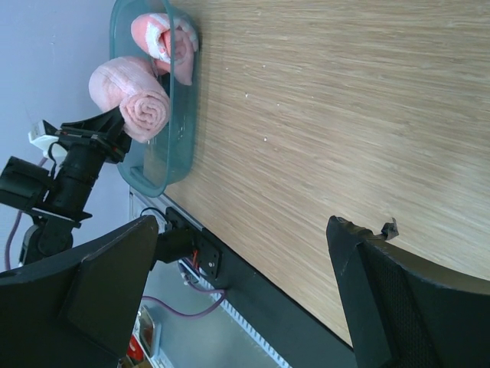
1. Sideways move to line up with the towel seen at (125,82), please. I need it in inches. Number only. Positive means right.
-8
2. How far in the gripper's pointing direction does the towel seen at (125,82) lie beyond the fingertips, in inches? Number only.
14
